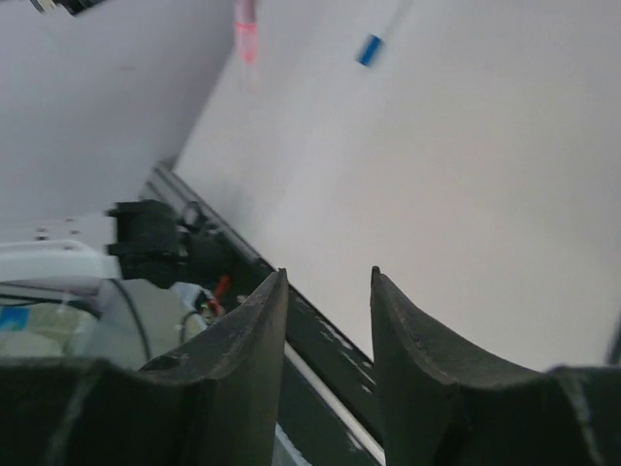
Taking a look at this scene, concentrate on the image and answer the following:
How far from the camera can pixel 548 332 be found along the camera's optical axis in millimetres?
296

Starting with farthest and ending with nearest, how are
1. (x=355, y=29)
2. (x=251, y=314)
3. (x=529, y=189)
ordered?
1. (x=355, y=29)
2. (x=529, y=189)
3. (x=251, y=314)

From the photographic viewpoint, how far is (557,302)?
0.972 feet

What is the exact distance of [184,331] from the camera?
58.8 centimetres

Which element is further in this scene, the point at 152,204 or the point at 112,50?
the point at 112,50

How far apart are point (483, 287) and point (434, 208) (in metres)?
0.09

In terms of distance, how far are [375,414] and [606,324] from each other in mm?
201

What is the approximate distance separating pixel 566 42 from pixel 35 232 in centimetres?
53.4

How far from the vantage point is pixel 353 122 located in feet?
1.57

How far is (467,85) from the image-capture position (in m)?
0.39

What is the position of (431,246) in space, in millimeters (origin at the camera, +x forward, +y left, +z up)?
(376, -110, -12)

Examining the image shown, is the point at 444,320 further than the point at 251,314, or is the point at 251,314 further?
the point at 444,320

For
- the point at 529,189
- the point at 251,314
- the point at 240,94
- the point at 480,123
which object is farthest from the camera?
the point at 240,94

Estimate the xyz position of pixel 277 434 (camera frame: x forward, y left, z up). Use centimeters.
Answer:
(43.7, 3.3, -21.0)

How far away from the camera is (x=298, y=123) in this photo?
0.55 metres

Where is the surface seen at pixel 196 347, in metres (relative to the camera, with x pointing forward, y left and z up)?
(0.084, 0.022, -0.023)

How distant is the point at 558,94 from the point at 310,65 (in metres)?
0.32

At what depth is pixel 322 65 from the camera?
21.31 inches

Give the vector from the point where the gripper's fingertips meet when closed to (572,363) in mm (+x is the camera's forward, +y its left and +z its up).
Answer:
(132, -177, -74)

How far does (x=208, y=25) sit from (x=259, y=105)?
0.746ft

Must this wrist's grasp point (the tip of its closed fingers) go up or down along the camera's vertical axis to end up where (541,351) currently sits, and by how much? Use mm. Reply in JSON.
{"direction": "down", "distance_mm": 70}

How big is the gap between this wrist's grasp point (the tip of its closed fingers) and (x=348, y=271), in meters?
0.29

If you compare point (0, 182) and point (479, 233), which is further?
point (0, 182)

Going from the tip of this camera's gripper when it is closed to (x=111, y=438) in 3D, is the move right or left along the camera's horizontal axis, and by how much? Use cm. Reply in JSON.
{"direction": "left", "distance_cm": 2.4}

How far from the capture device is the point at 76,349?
2.734 ft

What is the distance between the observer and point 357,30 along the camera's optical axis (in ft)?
1.68

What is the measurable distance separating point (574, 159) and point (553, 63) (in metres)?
0.09
